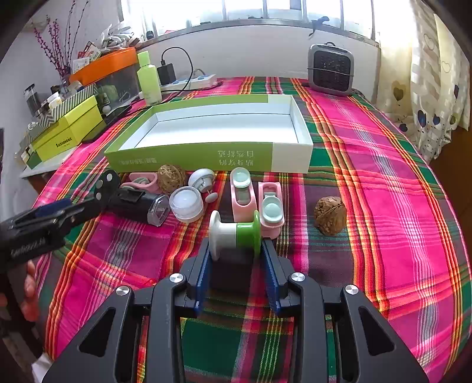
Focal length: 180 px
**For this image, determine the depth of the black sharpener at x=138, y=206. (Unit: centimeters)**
approximately 14.0 centimeters

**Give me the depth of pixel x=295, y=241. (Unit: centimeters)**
approximately 12.7 centimeters

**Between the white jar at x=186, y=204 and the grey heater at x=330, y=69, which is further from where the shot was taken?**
the grey heater

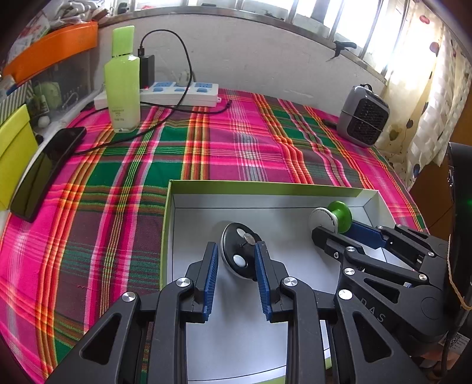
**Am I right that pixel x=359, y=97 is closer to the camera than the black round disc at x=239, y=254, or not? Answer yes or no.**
no

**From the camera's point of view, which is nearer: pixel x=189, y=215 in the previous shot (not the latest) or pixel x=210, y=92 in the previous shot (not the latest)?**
pixel x=189, y=215 in the previous shot (not the latest)

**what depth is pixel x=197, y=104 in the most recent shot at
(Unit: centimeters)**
approximately 28.5 centimeters

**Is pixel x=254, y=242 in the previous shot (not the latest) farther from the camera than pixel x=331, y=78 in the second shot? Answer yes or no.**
no

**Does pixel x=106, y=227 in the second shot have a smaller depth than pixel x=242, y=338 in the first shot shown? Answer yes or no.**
no

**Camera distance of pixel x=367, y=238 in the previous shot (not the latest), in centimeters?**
approximately 11.8 centimeters

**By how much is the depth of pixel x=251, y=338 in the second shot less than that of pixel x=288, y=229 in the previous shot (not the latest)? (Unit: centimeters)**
3.4 centimeters

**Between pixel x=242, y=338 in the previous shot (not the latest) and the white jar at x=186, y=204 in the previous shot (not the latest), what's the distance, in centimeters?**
approximately 10.6 centimeters

